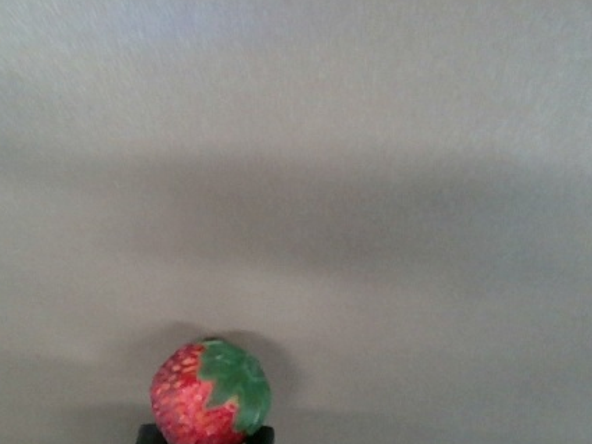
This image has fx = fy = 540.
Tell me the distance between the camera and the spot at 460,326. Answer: ~16.7cm.
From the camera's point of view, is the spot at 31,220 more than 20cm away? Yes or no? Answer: No.
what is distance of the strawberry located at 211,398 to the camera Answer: ~14.0cm.
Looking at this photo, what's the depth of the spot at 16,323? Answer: ~15.4cm.
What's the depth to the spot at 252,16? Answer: ~14.3cm.
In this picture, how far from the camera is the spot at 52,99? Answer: ~14.2cm.
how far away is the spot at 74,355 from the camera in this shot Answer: ~15.8cm.
